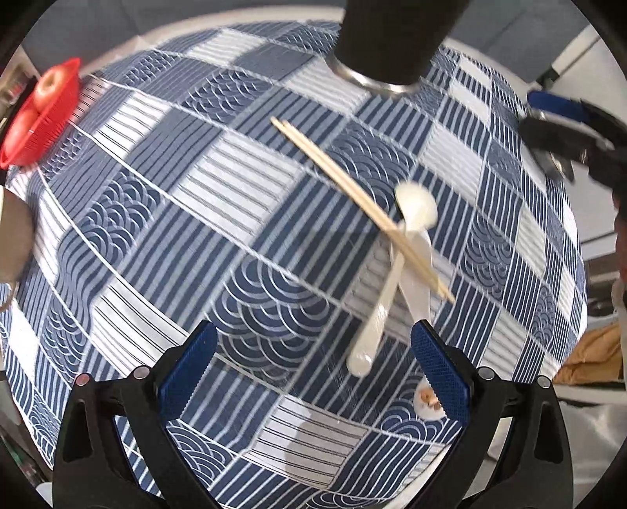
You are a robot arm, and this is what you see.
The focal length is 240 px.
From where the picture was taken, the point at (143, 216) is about 150 mm away.
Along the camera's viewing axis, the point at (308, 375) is 148 mm out.
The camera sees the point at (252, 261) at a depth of 157 mm.
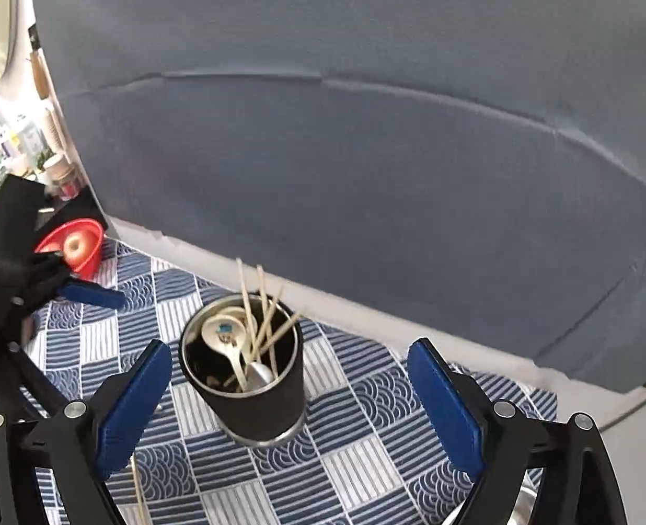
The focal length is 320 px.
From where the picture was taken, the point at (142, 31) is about 271 mm away.
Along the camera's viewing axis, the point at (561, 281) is 286 mm out.
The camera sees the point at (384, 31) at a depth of 208 mm.
